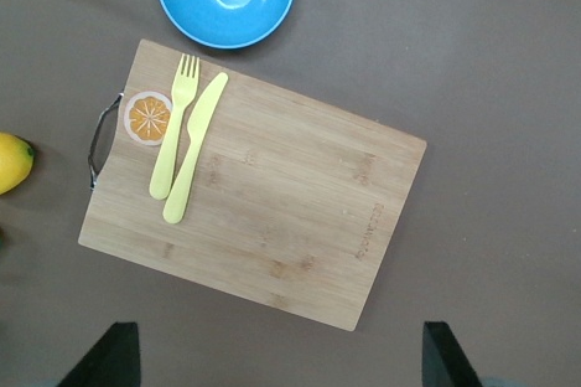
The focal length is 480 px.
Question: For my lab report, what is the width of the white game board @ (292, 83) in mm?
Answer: Can't see any white game board.

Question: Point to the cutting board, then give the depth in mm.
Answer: (253, 182), 531 mm

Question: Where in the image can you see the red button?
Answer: No red button visible.

